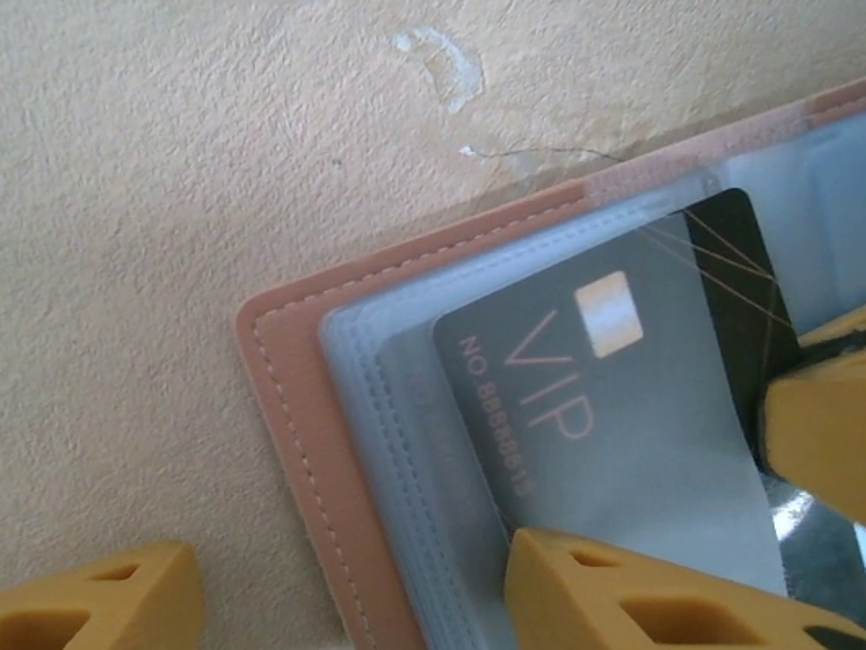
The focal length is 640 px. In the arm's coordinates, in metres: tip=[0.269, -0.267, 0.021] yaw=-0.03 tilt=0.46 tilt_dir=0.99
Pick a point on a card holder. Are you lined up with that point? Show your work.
Card holder: at (281, 324)
Spot straight below the gripper: (343, 551)
Gap right in the picture ≈ -0.009 m
Gap up in the picture ≈ 0.035 m
Picture right, in the arm's axes = (cos(yaw), sin(yaw)) = (cos(-0.03), sin(-0.03)) = (1.000, -0.030)
Picture up, in the arm's axes = (-sin(yaw), cos(yaw)) = (0.030, 1.000)
Move = gap right × picture right + gap up × picture up = -0.009 × (1.000, -0.030) + 0.035 × (0.030, 1.000) = (-0.008, 0.035) m
New position = tip + move = (0.269, -0.267) + (-0.008, 0.035) = (0.261, -0.232) m
Length of the move = √((-0.008)² + 0.035²) = 0.036 m
Lined up (within 0.02 m)? 0.036 ≥ 0.02, so no
